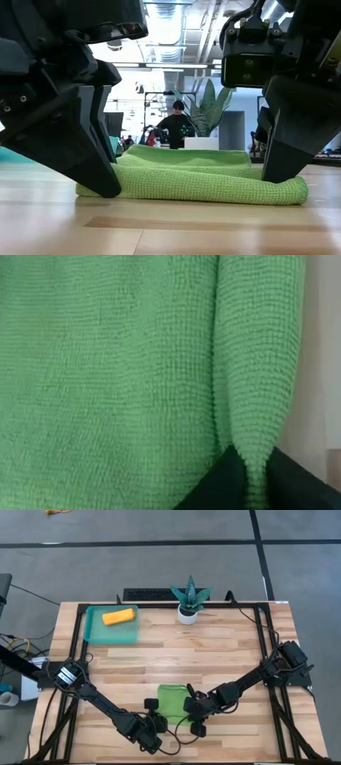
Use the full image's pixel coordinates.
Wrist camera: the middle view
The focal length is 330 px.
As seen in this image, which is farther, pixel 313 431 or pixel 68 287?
pixel 68 287

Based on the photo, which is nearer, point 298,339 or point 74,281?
point 298,339

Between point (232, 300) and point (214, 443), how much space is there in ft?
0.155

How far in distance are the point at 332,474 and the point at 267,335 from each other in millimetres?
47

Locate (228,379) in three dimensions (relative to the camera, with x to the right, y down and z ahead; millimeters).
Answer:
(18, -1, 103)

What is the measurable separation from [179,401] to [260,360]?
0.029 meters

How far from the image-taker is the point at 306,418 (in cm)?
9.8

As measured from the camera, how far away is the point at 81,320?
0.136 metres

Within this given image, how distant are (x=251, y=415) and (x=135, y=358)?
4.7cm

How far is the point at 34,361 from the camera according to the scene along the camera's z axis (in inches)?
5.47

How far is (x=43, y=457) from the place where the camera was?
0.123 metres

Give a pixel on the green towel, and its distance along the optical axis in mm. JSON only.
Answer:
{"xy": [74, 350], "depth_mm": 133}

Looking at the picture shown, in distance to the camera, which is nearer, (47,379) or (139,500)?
(139,500)

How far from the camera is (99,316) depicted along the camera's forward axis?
13.3 centimetres

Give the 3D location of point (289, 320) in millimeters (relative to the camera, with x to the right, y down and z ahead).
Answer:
(37, -19, 98)

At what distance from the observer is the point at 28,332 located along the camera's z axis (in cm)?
14.4

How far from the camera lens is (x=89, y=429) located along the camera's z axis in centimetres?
12.1

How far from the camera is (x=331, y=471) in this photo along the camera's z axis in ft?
0.303
